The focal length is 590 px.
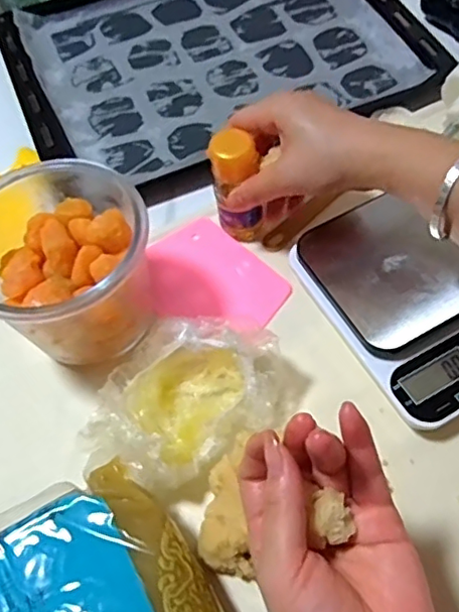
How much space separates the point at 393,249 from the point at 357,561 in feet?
0.82

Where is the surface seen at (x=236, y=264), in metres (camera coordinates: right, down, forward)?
(0.006, -0.033, 0.488)

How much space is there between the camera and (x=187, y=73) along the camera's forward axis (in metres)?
0.62

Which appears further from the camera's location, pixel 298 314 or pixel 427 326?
pixel 298 314

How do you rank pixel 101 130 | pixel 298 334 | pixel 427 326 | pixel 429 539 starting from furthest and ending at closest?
pixel 101 130
pixel 298 334
pixel 427 326
pixel 429 539

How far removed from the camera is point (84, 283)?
0.39m

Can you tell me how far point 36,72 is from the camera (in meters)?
0.62

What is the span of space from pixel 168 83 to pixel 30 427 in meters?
0.37

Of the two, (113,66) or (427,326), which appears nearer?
(427,326)

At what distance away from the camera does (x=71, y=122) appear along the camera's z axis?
60.0 cm

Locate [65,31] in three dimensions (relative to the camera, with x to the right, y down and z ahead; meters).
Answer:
(-0.172, -0.289, 0.676)

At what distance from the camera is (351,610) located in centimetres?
22.8

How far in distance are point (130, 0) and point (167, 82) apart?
0.15 m

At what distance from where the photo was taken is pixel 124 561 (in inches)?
12.67

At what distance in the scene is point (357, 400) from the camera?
16.24 inches

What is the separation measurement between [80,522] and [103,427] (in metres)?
0.06

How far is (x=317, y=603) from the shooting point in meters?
0.23

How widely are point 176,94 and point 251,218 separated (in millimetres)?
199

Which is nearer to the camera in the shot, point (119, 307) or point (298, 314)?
point (119, 307)

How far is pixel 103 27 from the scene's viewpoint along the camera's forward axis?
67.9 cm

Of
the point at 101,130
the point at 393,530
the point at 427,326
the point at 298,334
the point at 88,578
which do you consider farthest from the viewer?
the point at 101,130

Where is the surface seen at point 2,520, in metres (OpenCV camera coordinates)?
(-0.137, 0.131, 0.357)

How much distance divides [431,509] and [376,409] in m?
0.08
